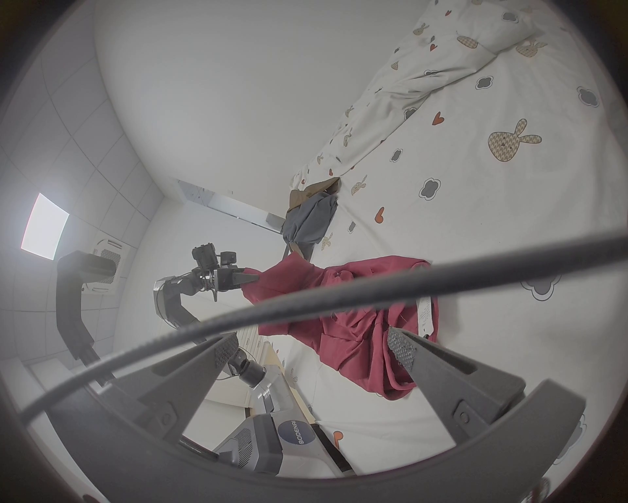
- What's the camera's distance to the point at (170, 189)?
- The depth at the point at (170, 189) is 2.44 m.
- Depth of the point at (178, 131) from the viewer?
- The distance between the lens and the point at (178, 131) is 1.26 m.
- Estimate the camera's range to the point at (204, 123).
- The camera sees the point at (204, 123) at a depth of 1.15 m.
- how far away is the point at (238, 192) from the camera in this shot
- The point at (238, 192) has a depth from the camera of 2.10 m.
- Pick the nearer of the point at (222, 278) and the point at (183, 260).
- Looking at the point at (222, 278) and the point at (183, 260), the camera sits closer to the point at (222, 278).
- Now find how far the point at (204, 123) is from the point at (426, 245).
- The point at (426, 245) and the point at (204, 123) sit about 1.89 m from each other.
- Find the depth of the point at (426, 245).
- From the lens, the point at (426, 245) is about 0.24 m away.
